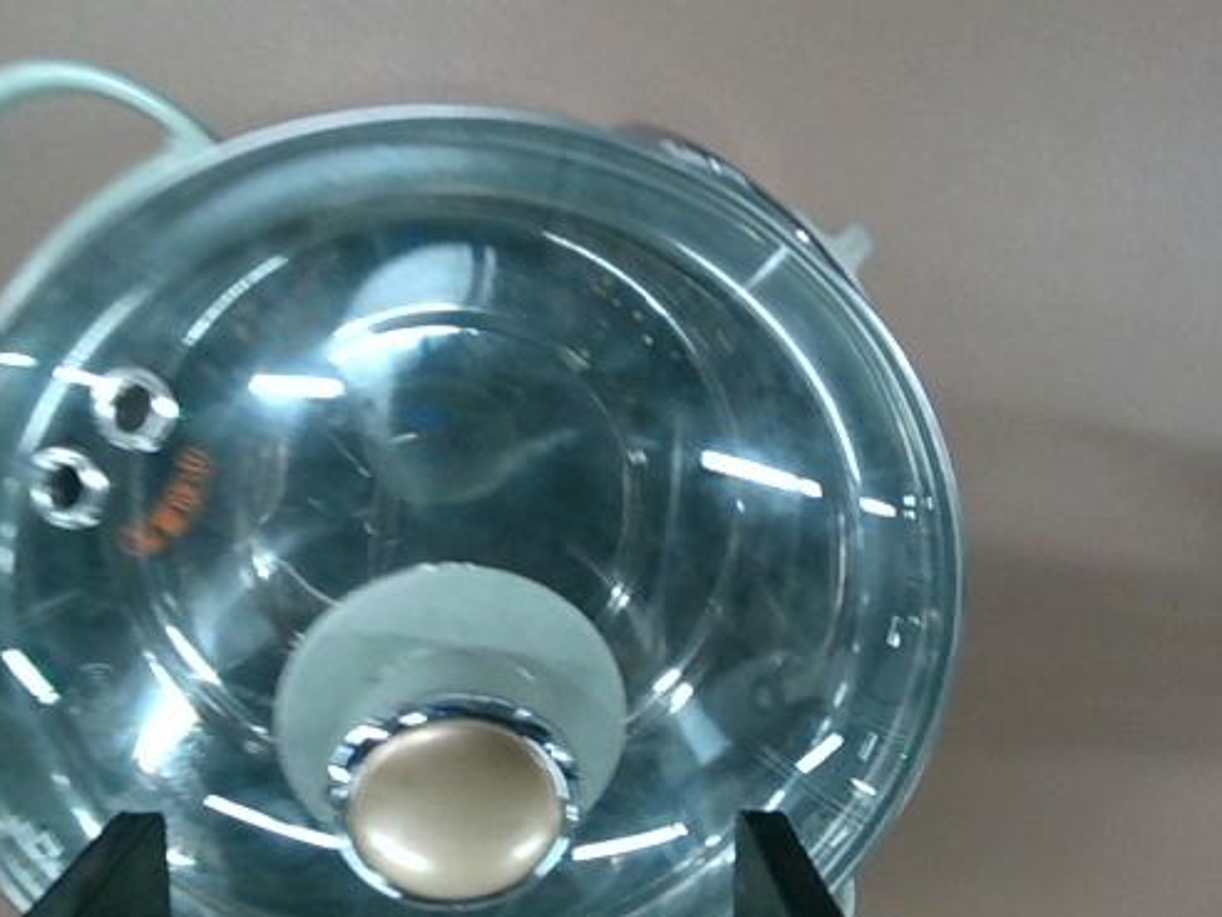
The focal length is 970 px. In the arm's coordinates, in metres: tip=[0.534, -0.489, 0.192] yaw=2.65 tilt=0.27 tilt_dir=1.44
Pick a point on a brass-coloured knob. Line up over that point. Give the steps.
Brass-coloured knob: at (453, 796)
Where the gripper would land: (452, 807)
Error right in the image ≈ 0.000 m
Error up in the image ≈ 0.001 m
Image right, in the arm's axes = (cos(yaw), sin(yaw)) = (cos(2.65), sin(2.65)) = (-0.882, 0.472)
Image up, in the arm's axes = (-sin(yaw), cos(yaw)) = (-0.472, -0.882)
Move = error right · image right + error up · image up = 0.000 · (-0.882, 0.472) + 0.001 · (-0.472, -0.882) = (0.000, -0.001) m
Goal = tip + move = (0.534, -0.489) + (0.000, -0.001) = (0.534, -0.490) m
Distance to move = √(0.000² + (-0.001)²) = 0.001 m
Lined up before the move (within 0.02 m)? 0.001 < 0.02, so yes
